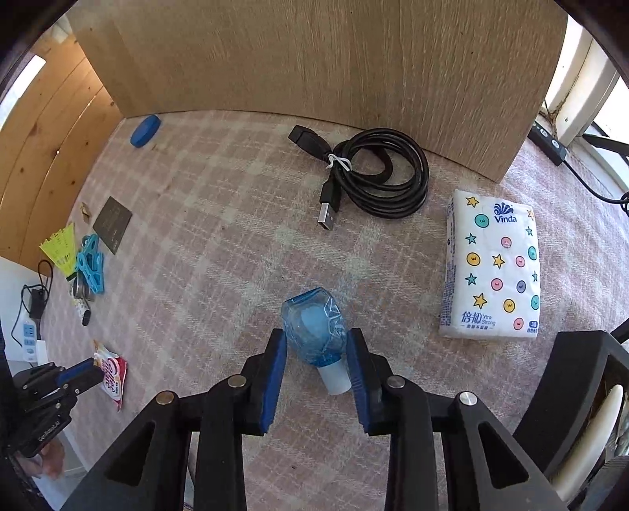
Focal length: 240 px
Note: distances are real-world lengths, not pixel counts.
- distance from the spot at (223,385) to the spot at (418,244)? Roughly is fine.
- 12 cm
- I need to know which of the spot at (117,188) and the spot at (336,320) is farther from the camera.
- The spot at (117,188)
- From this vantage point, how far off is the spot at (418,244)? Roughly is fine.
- 13 cm
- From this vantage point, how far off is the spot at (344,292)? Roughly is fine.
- 13 cm
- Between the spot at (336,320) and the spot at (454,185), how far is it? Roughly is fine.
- 11 cm
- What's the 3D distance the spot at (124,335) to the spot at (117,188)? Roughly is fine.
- 19 cm
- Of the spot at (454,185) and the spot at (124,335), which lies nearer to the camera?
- The spot at (454,185)
